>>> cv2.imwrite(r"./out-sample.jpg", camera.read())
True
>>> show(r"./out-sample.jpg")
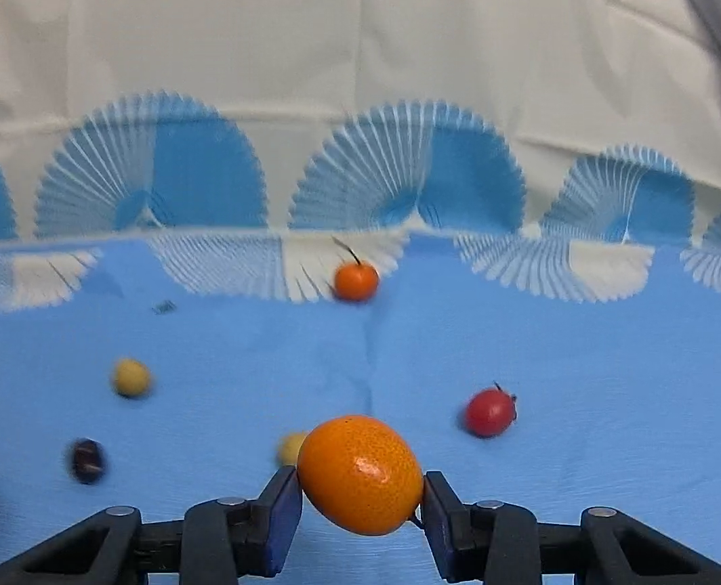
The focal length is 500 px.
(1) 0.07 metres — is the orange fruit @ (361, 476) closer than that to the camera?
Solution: Nope.
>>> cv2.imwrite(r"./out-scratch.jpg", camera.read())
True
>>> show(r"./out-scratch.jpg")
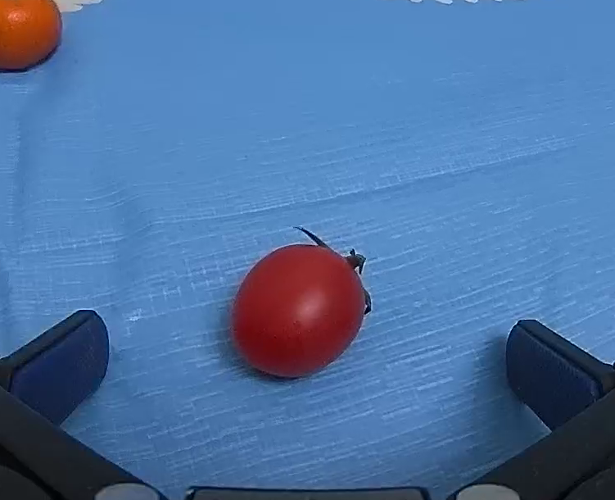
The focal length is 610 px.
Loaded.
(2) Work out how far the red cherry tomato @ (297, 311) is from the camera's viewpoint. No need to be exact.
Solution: About 0.14 metres.
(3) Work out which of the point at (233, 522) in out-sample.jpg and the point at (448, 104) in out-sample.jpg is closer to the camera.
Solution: The point at (233, 522) in out-sample.jpg is closer.
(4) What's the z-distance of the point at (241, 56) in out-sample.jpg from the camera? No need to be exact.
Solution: 0.49 metres.
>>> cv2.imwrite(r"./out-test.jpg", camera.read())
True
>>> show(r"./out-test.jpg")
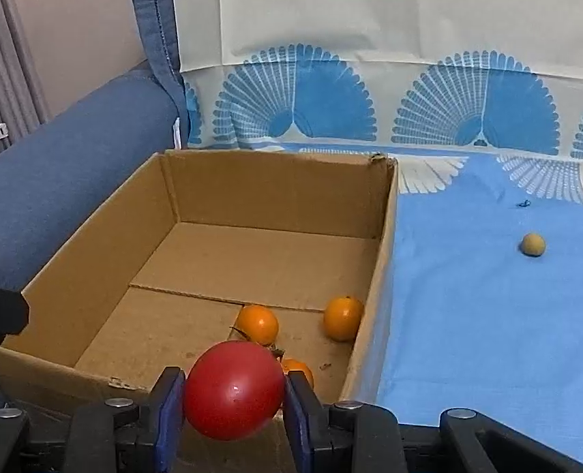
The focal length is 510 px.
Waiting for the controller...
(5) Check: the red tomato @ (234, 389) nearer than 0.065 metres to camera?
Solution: Nope.
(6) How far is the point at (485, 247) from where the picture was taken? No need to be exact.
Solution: About 0.58 metres from the camera.
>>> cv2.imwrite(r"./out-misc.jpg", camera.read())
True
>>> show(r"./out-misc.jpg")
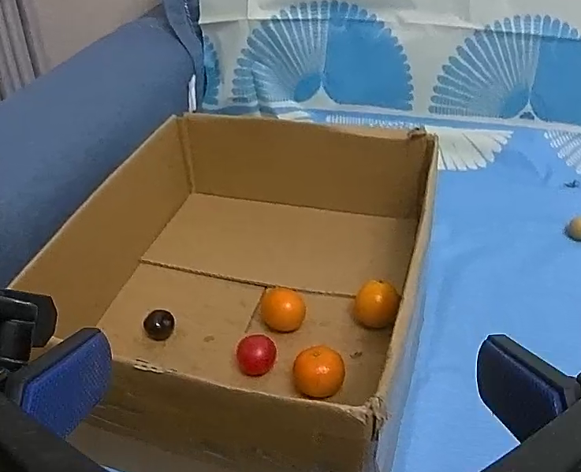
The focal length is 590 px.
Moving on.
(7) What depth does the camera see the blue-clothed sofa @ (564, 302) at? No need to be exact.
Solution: Roughly 0.52 metres from the viewpoint.
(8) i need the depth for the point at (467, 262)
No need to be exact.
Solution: It's about 0.59 metres away.
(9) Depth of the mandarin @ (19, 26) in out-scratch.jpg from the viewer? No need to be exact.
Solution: 0.21 metres from the camera.
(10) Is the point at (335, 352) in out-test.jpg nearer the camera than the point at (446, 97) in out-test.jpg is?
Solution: Yep.
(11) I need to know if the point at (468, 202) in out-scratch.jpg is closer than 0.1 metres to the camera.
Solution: Nope.
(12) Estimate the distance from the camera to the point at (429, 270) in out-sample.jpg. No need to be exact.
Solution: Roughly 0.48 metres from the viewpoint.
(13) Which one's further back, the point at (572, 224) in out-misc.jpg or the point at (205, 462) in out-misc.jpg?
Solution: The farther one is the point at (572, 224) in out-misc.jpg.
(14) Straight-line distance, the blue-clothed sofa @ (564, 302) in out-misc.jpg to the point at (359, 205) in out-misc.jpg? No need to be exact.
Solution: approx 0.24 metres
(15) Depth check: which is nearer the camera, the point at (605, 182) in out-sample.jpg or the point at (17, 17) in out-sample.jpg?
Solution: The point at (17, 17) in out-sample.jpg.
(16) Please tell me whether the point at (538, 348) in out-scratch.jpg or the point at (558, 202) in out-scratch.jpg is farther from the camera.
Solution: The point at (558, 202) in out-scratch.jpg is deeper.
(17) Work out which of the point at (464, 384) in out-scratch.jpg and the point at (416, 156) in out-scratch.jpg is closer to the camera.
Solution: The point at (464, 384) in out-scratch.jpg sits closer.
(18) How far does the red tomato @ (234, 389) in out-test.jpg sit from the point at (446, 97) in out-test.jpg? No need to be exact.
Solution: Straight line: 0.71 metres.
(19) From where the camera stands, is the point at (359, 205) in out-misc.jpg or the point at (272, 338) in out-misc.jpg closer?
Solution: That would be the point at (272, 338) in out-misc.jpg.
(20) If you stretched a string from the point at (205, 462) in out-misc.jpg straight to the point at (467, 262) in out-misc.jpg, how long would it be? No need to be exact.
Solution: Best guess: 0.34 metres.
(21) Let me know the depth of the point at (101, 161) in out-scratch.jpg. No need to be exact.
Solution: 0.19 metres or so.
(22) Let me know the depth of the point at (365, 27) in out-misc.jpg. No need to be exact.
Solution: I'd estimate 0.78 metres.
